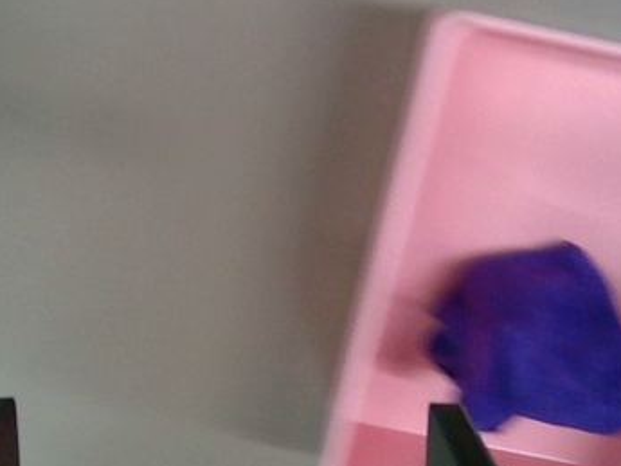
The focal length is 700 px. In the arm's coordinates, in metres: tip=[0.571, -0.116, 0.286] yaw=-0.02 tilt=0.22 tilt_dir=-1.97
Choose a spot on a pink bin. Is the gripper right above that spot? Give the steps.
Pink bin: pixel (560, 125)
Where the gripper would land: (292, 114)
Error right in the picture ≈ 0.166 m
Error up in the picture ≈ -0.006 m
Picture right, in the arm's axes = (cos(yaw), sin(yaw)) = (cos(-0.02), sin(-0.02)) = (1.000, -0.020)
Picture up, in the arm's axes = (-sin(yaw), cos(yaw)) = (0.020, 1.000)
Move = error right × picture right + error up × picture up = 0.166 × (1.000, -0.020) + (-0.006) × (0.020, 1.000) = (0.166, -0.009) m
Goal = tip + move = (0.571, -0.116) + (0.166, -0.009) = (0.737, -0.125) m
Distance to move = √(0.166² + (-0.009)²) = 0.166 m
Lined up (within 0.02 m)? 0.166 ≥ 0.02, so no
